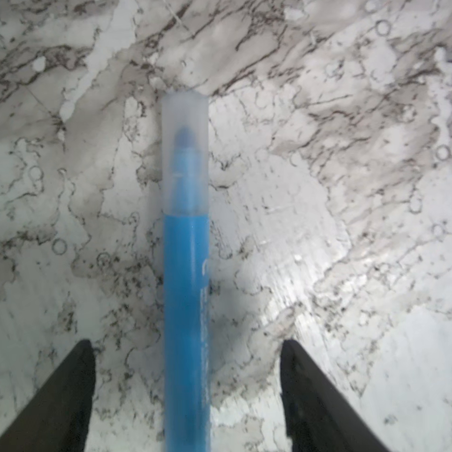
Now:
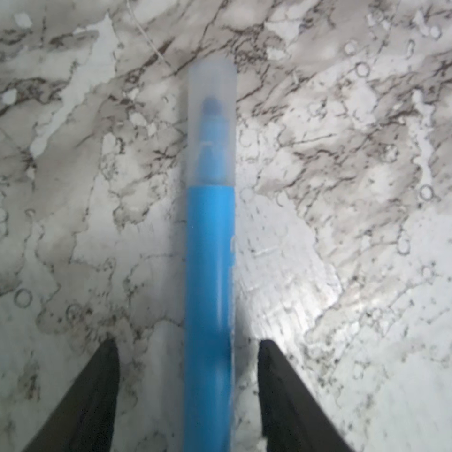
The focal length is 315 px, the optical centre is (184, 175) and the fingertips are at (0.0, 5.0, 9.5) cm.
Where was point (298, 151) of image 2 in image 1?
[313, 112]
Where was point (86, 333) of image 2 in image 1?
[114, 278]
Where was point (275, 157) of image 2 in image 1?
[290, 118]
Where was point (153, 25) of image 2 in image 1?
out of view
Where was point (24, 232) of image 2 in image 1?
[57, 188]
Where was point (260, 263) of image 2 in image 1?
[272, 219]
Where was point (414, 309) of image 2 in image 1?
[422, 265]
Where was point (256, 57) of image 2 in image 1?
[274, 18]
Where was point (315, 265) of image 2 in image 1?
[326, 222]
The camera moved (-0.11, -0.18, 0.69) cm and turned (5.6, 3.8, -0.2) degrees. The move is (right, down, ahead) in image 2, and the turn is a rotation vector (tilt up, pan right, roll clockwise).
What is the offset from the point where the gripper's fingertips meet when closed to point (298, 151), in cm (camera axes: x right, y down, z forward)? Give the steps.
In image 1: (313, 112)
Lens distortion: small
With the camera's turn undone = (313, 112) rotated by (-5.6, -3.8, 0.2) degrees = (288, 145)
Shift in x = 288 - 298 = -10 px
Pixels from centre = 288 - 184 = 104 px
Depth = (focal length · move right - pixels from centre · move ahead) / shift = (315 · (-0.11) - 104 · 0.69) / (-10) = (-34.65 - 71.76) / (-10) = -106.41 / (-10) = 10.6 cm
Right of the camera = (x - centre x) · depth / focal length = (298 - 184) · 10.6 / 315 = 3.8 cm
Down from the camera = (y - centre y) · depth / focal length = (151 - 175) · 10.6 / 315 = -0.8 cm
Offset = (right, down, depth) - fingertips = (3.8, -0.8, 10.6) - (0.0, 5.0, 9.5) = (3.8, -5.8, 1.1) cm
Between the fingers? no
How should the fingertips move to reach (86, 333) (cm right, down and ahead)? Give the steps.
In image 1: (114, 278)
Lens distortion: small, but non-square pixels can throw off triangulation
Depth ≈ 9.7 cm
Right of the camera ≈ -3.0 cm
Down from the camera ≈ 4.5 cm
Offset = (right, down, depth) - fingertips = (-3.0, 4.5, 9.7) - (0.0, 5.0, 9.5) = (-3.0, -0.5, 0.2) cm
Between the fingers? maybe
